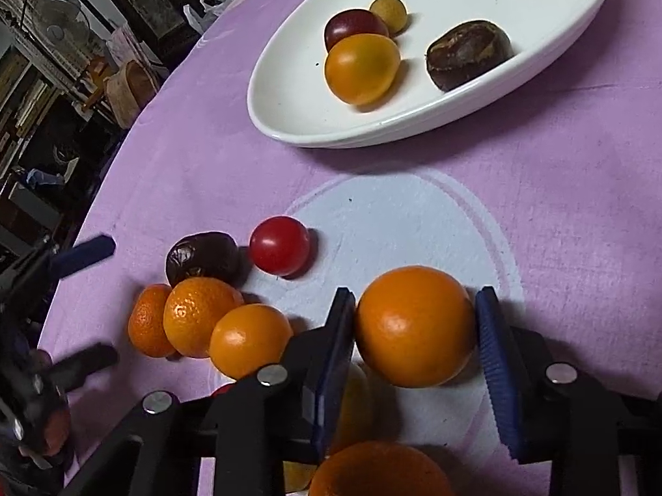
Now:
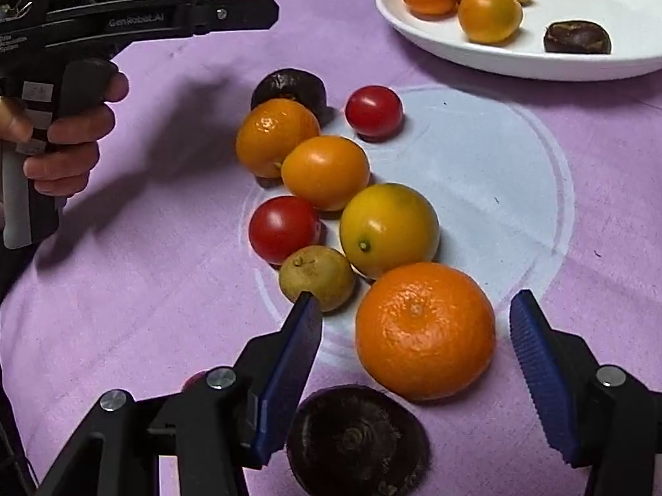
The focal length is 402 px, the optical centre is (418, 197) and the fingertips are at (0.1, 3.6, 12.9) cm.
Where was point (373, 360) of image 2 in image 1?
out of view
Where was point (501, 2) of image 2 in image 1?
[366, 50]
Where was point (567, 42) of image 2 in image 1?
[451, 66]
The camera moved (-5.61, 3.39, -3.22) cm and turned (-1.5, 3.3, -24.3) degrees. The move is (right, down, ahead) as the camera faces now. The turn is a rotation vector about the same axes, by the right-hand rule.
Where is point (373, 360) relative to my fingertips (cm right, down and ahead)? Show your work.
Match in image 1: out of view, so can't triangulate
Depth by eye ≈ 11.5 cm
Right of the camera ≈ -1.4 cm
Down from the camera ≈ 5.0 cm
Offset = (right, down, depth) − fingertips = (-1.4, 5.0, 11.5) − (0.1, 3.6, 12.9) = (-1.5, 1.4, -1.4) cm
Would the fingertips close on that exact spot? yes
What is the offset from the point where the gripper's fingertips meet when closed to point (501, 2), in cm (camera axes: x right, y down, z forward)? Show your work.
Match in image 1: (366, 50)
Lens distortion: too large to triangulate
Depth by eye ≈ 22.5 cm
Right of the camera ≈ 5.2 cm
Down from the camera ≈ -12.1 cm
Offset = (right, down, depth) − fingertips = (5.2, -12.1, 22.5) − (0.1, 3.6, 12.9) = (5.1, -15.7, 9.6) cm
Would the fingertips close on that exact spot? no
